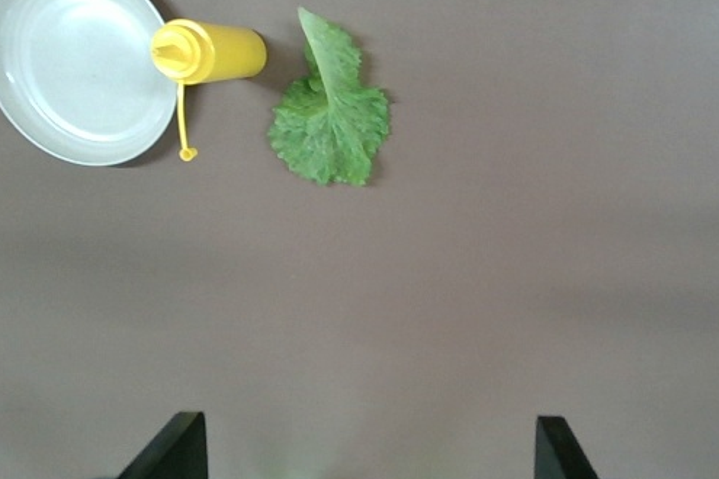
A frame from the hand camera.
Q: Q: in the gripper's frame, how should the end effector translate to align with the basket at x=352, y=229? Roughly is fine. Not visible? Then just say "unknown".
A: unknown
Q: Where in the image do you see the lettuce, and how far from the camera (in cm)? Not visible? Then just say "unknown".
A: x=326, y=113, 55 centimeters
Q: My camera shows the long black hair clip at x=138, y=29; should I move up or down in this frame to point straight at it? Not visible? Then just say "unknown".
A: unknown
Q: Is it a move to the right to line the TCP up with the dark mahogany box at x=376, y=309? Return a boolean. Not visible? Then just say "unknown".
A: unknown
